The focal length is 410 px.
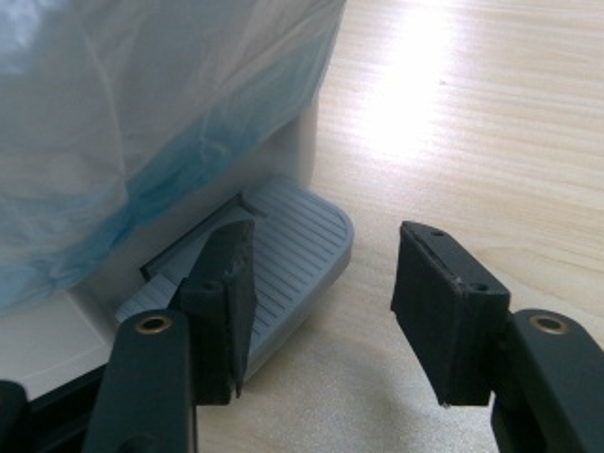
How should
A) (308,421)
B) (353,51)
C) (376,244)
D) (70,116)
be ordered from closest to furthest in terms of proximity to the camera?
(70,116) < (308,421) < (376,244) < (353,51)

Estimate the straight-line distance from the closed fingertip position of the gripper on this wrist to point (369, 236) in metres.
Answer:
0.05

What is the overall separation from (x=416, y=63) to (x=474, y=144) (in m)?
0.08

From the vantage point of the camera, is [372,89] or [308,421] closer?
[308,421]

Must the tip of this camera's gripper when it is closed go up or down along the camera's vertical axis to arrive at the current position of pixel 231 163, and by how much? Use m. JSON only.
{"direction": "up", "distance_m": 0.023}

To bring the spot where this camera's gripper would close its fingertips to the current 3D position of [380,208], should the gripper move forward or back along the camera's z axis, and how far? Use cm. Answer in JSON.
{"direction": "forward", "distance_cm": 5.7}

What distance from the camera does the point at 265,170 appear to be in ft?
0.40

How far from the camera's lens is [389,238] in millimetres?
159

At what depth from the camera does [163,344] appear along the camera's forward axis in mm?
61

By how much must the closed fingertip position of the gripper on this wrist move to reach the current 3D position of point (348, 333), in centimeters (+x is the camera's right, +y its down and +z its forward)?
(1.0, 2.8, 2.2)

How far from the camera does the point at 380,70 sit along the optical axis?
23.8cm

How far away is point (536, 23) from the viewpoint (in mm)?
276

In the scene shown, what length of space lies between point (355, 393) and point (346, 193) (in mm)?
82

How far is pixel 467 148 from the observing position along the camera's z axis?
193 millimetres

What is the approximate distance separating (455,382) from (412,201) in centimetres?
10.7

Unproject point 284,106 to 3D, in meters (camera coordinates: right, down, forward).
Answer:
(-0.005, -0.031, 0.105)

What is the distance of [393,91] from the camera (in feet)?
0.73

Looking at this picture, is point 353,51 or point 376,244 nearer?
point 376,244

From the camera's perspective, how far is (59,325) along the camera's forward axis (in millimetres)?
92

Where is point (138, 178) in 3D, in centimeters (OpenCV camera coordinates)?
(-2.9, -0.9, 7.2)

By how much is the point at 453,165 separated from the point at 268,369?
0.12 m

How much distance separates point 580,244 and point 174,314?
0.15 metres

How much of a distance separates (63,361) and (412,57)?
0.24 m

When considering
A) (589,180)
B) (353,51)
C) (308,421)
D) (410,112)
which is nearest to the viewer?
(308,421)

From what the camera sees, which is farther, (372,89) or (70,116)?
(372,89)

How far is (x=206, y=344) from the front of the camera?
0.07 meters

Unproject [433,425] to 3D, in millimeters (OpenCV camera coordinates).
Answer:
(37, 56, 116)
